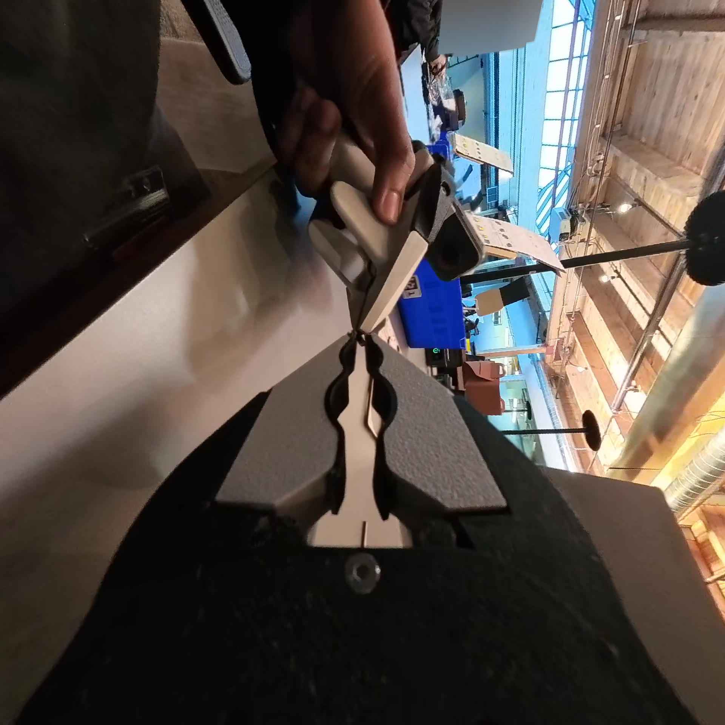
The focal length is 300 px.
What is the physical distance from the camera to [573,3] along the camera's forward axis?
4.451 m

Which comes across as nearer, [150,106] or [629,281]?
[150,106]

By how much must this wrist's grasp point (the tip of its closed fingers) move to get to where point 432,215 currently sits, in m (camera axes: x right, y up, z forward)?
(0.039, 0.069, 0.019)

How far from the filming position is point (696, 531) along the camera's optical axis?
140.21 inches

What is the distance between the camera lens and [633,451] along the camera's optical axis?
3.744 metres

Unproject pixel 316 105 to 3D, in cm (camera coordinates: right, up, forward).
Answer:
(-2.4, 13.5, 16.0)

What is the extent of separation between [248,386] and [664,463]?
508.3 cm

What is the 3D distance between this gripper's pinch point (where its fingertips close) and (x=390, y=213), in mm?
69

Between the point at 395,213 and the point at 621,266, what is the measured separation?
21.469 feet

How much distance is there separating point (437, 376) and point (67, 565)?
815 millimetres

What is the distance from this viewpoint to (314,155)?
0.565ft

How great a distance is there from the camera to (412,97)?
850 mm

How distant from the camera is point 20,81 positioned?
7.8 centimetres

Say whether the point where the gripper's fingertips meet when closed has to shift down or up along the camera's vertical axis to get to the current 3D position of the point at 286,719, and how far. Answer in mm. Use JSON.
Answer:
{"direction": "down", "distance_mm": 58}

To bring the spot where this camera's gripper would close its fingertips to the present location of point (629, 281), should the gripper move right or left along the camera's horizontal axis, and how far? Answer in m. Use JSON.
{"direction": "right", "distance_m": 4.252}

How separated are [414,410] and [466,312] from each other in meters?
3.185

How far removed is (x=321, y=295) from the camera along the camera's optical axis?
0.793ft

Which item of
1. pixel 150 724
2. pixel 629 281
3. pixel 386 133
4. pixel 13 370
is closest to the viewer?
pixel 150 724

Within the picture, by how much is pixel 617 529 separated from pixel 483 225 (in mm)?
1193

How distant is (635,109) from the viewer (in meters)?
4.305

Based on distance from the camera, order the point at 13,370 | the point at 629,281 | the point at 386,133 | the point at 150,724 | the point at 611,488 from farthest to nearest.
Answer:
the point at 629,281
the point at 611,488
the point at 386,133
the point at 13,370
the point at 150,724

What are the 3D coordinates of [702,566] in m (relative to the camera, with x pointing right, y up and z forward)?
(3.896, -2.337, 3.489)

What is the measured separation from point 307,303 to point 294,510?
171 mm

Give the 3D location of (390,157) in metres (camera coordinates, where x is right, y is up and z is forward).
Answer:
(0.015, 0.111, 0.164)

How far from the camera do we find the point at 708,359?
2492 millimetres

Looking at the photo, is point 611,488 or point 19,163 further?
point 611,488

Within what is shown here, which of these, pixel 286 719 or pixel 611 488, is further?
pixel 611 488
